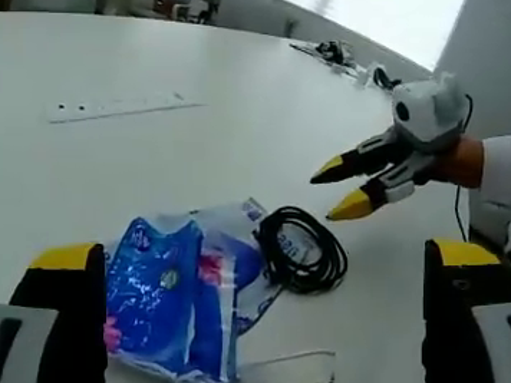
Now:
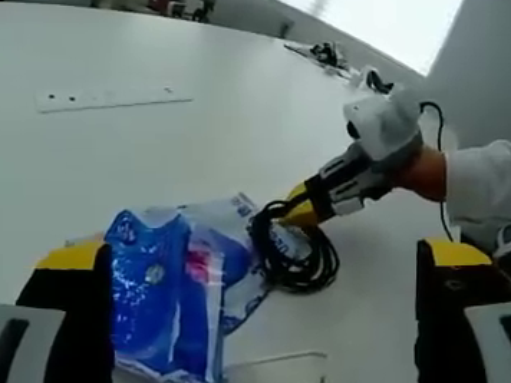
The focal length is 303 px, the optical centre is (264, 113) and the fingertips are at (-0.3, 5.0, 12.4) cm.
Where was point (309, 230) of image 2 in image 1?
[318, 232]
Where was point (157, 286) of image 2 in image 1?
[171, 290]
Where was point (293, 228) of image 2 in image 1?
[303, 231]
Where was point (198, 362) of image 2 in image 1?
[213, 362]
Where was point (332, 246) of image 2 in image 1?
[341, 248]
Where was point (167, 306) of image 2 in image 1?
[181, 309]
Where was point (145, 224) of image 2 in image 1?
[159, 230]
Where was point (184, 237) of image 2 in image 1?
[197, 242]
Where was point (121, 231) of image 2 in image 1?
[135, 238]
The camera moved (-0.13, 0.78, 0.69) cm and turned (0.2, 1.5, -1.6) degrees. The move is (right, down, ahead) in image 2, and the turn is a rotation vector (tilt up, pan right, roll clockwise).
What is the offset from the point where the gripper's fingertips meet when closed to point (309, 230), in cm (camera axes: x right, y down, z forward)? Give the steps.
Same point in image 1: (318, 232)
Lens distortion: small
With the camera's turn undone = (318, 232) rotated by (-0.2, -1.5, 1.6) degrees = (307, 234)
Parallax in y = 234 − 230 = 4 px, too small to triangulate
Depth by eye ≈ 33.9 cm
Right of the camera ≈ 5.3 cm
Down from the camera ≈ 13.9 cm
From the fingertips = (right, down, depth) − fingertips = (5.3, 13.9, 33.9) − (-0.3, 5.0, 12.4) = (5.6, 8.9, 21.5) cm
Would the fingertips close on that exact spot? no
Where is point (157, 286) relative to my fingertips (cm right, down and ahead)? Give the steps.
Same point in image 1: (171, 290)
Lens distortion: too large to triangulate
Depth by eye ≈ 18.2 cm
Right of the camera ≈ -7.7 cm
Down from the camera ≈ 12.4 cm
From the fingertips = (right, down, depth) − fingertips = (-7.7, 12.4, 18.2) − (-0.3, 5.0, 12.4) = (-7.4, 7.4, 5.8) cm
Would the fingertips close on that exact spot? no
